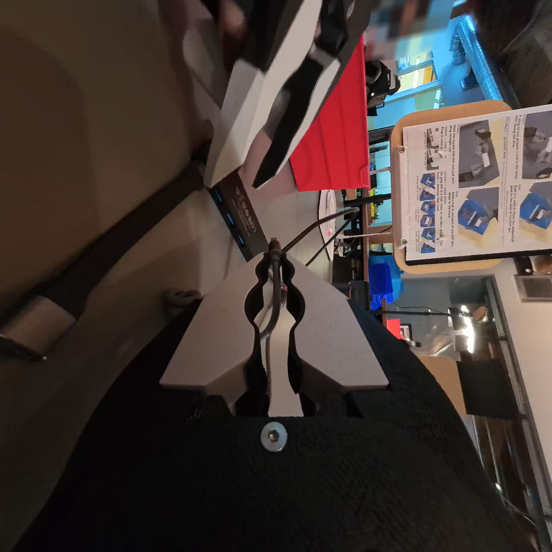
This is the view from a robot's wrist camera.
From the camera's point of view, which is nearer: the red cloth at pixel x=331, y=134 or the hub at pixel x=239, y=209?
the hub

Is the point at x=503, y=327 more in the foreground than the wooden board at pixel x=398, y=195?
no

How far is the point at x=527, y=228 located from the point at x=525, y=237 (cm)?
1.9 cm

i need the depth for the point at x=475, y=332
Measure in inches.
56.7 in

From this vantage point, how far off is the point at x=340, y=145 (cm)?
28.7 cm

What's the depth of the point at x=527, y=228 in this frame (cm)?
48.7 cm

